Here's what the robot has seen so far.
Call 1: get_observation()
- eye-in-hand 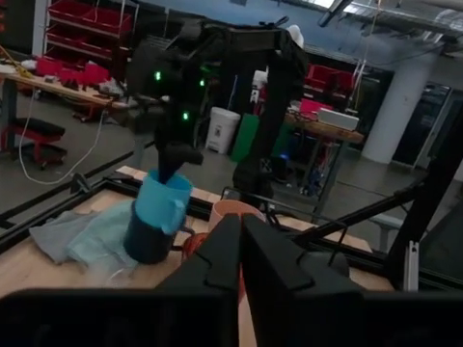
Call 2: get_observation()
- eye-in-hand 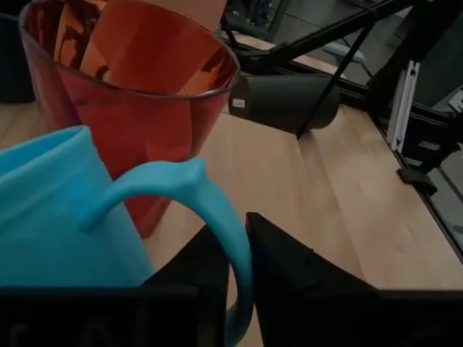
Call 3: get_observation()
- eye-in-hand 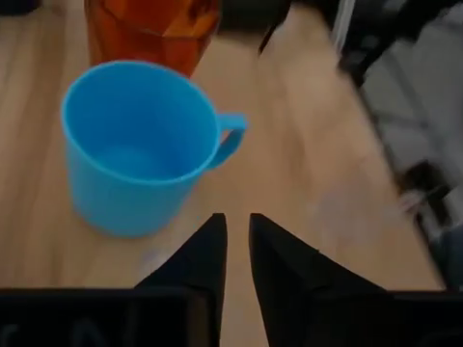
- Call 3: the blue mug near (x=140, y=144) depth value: 0.237 metres
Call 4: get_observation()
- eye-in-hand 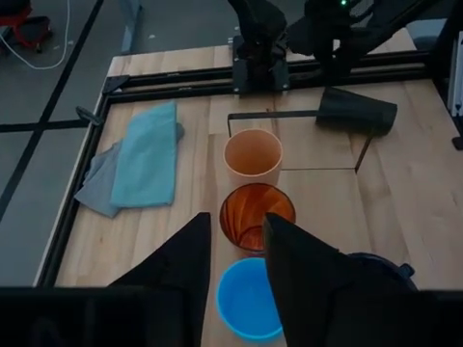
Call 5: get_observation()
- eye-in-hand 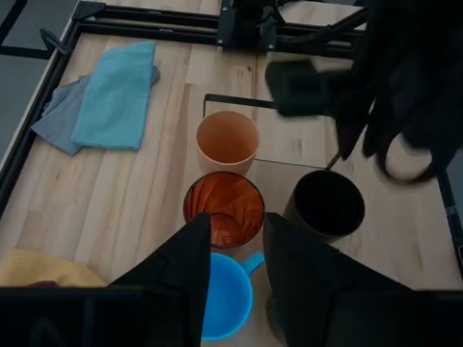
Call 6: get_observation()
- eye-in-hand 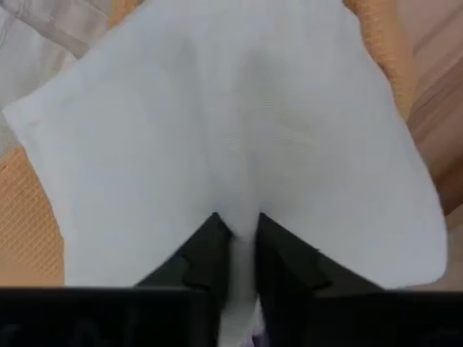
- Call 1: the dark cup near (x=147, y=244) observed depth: 0.522 metres
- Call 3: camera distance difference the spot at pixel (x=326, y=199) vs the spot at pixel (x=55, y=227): 0.141 metres
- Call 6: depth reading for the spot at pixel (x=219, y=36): 0.114 metres
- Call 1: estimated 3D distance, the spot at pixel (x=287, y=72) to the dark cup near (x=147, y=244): 0.446 metres
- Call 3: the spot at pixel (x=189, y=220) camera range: 0.252 metres
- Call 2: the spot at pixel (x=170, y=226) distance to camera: 0.208 metres
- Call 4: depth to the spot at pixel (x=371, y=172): 0.575 metres
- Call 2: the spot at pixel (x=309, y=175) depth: 0.383 metres
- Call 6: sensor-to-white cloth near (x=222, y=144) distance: 0.109 metres
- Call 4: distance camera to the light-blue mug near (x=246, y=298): 0.423 metres
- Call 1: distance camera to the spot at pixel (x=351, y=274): 0.731 metres
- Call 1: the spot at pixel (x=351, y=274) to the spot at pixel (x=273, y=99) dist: 0.437 metres
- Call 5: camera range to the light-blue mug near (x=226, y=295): 0.349 metres
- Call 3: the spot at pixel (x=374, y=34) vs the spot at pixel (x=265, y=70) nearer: the spot at pixel (x=265, y=70)
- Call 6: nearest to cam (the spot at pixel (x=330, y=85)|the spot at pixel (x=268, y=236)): the spot at pixel (x=268, y=236)
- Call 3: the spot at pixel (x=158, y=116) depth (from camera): 0.216 metres
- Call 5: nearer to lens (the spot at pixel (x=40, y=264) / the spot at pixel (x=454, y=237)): the spot at pixel (x=40, y=264)
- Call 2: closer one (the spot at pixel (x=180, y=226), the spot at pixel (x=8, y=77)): the spot at pixel (x=180, y=226)
